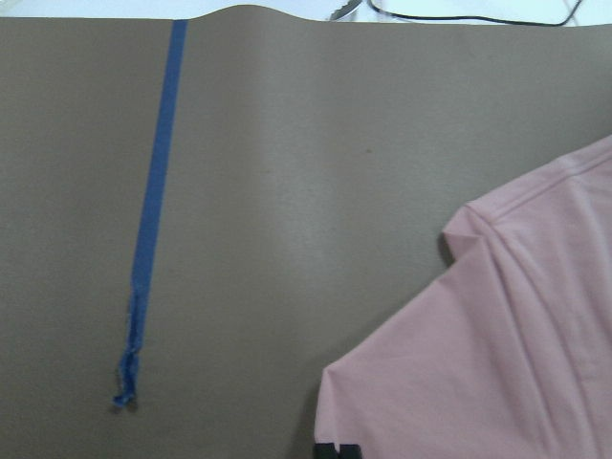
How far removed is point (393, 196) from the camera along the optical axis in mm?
249

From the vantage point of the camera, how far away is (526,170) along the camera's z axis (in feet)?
0.87

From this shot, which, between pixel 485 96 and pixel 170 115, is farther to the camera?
pixel 485 96

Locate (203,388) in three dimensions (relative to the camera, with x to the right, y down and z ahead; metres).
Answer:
(-0.045, 0.069, 0.195)

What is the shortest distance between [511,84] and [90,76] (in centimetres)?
27.3

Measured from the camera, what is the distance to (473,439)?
0.19 meters

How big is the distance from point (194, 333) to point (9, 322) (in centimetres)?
8.5

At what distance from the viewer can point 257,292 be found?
0.22 m

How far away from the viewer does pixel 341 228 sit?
23.8cm

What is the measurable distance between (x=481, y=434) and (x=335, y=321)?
8.0cm

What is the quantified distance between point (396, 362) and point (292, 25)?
237 mm

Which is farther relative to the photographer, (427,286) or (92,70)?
(92,70)

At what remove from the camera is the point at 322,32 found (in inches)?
12.22

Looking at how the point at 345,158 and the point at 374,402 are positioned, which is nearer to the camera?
the point at 374,402

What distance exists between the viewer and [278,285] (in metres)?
0.22

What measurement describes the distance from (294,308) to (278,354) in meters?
0.02

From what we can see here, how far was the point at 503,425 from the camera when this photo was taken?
19.6 cm

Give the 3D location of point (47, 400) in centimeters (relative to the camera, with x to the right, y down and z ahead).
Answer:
(-11.1, 7.2, 18.9)

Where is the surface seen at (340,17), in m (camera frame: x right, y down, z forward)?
(0.036, -0.224, 0.464)

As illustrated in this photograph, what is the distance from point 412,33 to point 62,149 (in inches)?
9.53

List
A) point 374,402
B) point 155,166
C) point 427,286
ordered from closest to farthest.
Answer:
point 374,402, point 427,286, point 155,166

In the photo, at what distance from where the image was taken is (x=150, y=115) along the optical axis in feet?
0.87

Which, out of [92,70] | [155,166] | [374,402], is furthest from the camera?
[92,70]
